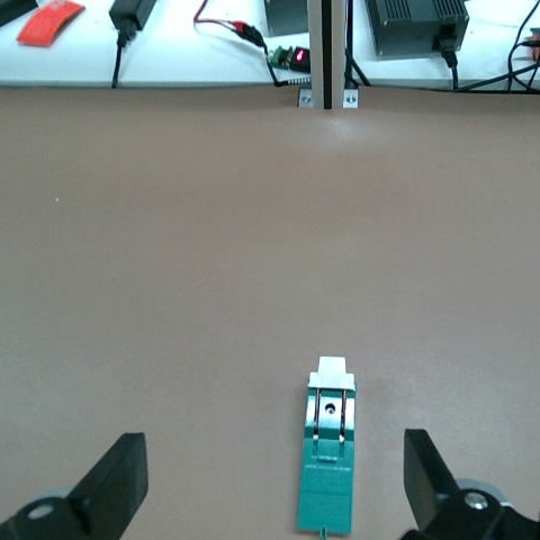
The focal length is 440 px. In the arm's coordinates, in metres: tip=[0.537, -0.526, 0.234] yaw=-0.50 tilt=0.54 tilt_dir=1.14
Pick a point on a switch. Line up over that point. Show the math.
Switch: pixel (327, 462)
Going straight down, the gripper lands at: (305, 462)
Gap right in the picture ≈ 0.017 m
Gap up in the picture ≈ -0.001 m
Picture right, in the arm's axes = (cos(yaw), sin(yaw)) = (cos(-0.50), sin(-0.50)) = (0.878, -0.479)
Picture up, in the arm's axes = (-sin(yaw), cos(yaw)) = (0.479, 0.878)
Move = gap right * picture right + gap up * picture up = 0.017 * (0.878, -0.479) + (-0.001) * (0.479, 0.878) = (0.014, -0.009) m
Target = tip + move = (0.537, -0.526) + (0.014, -0.009) = (0.551, -0.535) m
Length of the move = sqrt(0.014^2 + (-0.009)^2) = 0.017 m
Lined up before the move (within 0.02 m)? 0.017 < 0.02, so yes
